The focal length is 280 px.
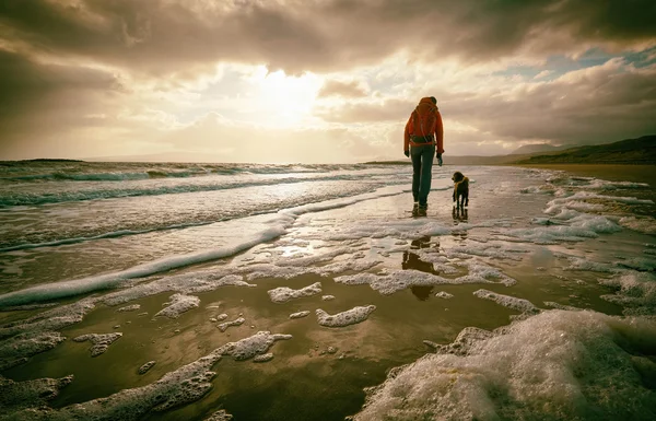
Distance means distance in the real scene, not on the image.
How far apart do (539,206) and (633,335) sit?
6.95 metres

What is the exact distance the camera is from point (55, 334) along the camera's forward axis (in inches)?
95.1

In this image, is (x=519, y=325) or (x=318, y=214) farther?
(x=318, y=214)

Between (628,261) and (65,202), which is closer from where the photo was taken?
(628,261)

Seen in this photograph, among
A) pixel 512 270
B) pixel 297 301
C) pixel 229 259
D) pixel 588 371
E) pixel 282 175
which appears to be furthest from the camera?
pixel 282 175

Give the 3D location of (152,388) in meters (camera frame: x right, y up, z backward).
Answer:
(-1.09, -1.11, -1.76)

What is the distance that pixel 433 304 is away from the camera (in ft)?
8.63

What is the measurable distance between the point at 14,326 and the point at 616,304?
534 cm

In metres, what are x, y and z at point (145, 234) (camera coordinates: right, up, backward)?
(-3.68, -0.49, -5.71)

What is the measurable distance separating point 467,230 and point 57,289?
6253 millimetres

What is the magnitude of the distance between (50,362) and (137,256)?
8.40ft

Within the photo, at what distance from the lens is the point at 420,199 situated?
828 centimetres

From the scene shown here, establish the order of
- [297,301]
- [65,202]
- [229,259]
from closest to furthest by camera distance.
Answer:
[297,301] → [229,259] → [65,202]

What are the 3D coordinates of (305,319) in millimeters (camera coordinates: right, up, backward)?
(-198, -967, -2498)

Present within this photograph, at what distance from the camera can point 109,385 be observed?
5.95 feet

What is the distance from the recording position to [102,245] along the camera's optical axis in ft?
16.4

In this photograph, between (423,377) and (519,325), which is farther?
(519,325)

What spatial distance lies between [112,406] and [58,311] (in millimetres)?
1849

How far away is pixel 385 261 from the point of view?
388 cm

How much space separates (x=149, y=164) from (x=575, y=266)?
40.1m

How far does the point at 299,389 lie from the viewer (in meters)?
1.68

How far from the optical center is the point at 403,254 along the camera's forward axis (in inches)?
165

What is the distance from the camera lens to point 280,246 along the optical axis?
15.9 ft
